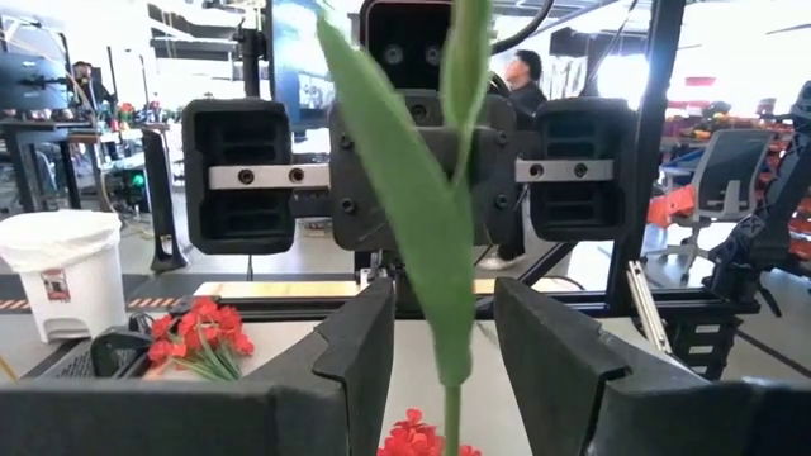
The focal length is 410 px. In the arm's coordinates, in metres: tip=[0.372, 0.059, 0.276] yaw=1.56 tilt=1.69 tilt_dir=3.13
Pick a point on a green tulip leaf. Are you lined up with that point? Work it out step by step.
Green tulip leaf: at (425, 241)
Going straight down, the gripper lands at: (446, 303)
Gap right in the picture ≈ -0.006 m
Gap up in the picture ≈ -0.007 m (measured in the arm's xy plane; from this camera angle, the point appears above the landing spot)
Picture right, in the arm's axes = (cos(yaw), sin(yaw)) = (cos(1.56), sin(1.56)) = (0.011, 1.000)
Picture up, in the arm's axes = (-sin(yaw), cos(yaw)) = (-1.000, 0.011)
Move = gap right × picture right + gap up × picture up = -0.006 × (0.011, 1.000) + (-0.007) × (-1.000, 0.011) = (0.007, -0.006) m
Goal = tip + move = (0.372, 0.059) + (0.007, -0.006) = (0.379, 0.053) m
Distance to move = √(0.007² + (-0.006)²) = 0.009 m
Lined up (within 0.02 m)? 0.009 < 0.02, so yes
